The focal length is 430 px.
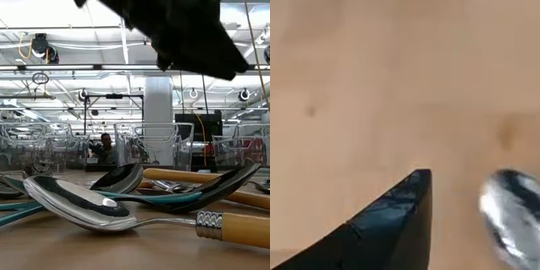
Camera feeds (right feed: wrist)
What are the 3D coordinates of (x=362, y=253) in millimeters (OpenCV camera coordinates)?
(-6, 18, 66)

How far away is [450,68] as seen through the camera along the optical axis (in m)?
0.290

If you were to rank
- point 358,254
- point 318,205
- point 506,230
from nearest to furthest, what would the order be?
point 358,254, point 506,230, point 318,205

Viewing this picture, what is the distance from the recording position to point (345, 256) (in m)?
0.065

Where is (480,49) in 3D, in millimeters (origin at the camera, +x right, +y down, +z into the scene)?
(53, -59, 293)

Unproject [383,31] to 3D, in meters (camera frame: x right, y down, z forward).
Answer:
(-0.015, -0.077, 0.321)

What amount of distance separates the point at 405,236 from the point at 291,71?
0.266 metres

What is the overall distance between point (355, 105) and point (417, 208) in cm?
21.5

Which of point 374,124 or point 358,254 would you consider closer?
point 358,254

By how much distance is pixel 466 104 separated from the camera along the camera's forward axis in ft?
0.898

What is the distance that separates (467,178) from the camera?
0.814ft

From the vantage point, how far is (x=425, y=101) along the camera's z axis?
0.281m

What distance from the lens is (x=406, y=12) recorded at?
0.326 metres

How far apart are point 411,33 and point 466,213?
0.142 metres

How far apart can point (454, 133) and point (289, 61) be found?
0.456ft

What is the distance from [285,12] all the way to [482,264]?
0.817 ft

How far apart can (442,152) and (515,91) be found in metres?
0.062

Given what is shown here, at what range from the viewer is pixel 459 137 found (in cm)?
26.3

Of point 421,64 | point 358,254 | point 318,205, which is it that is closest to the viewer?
point 358,254

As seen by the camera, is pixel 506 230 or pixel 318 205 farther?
pixel 318 205

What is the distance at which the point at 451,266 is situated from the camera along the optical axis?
226mm

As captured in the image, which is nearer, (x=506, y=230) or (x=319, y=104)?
(x=506, y=230)

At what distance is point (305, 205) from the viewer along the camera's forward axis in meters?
0.263
